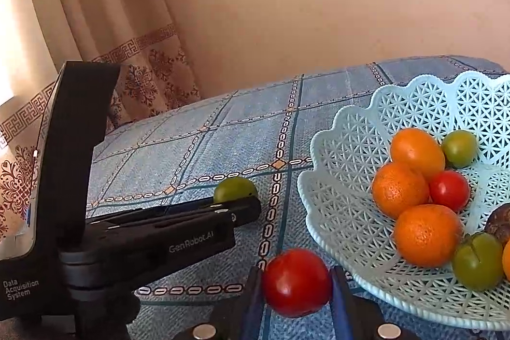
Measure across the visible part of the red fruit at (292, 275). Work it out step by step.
Physical span ~ 2.6 cm
Edge pixels: (283, 252), (308, 314)
Apparent span = sqrt((308 - 283)**2 + (314 - 252)**2) = 67 px
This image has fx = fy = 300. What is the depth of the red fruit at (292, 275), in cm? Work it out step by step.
Depth = focal length * physical span / apparent span = 300 * 2.6 / 67 = 11.6 cm
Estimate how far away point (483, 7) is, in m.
0.78
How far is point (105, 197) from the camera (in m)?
0.33
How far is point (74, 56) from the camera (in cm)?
51.5
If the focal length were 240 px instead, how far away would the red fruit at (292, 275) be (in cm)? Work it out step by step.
Depth = focal length * physical span / apparent span = 240 * 2.6 / 67 = 9.3 cm
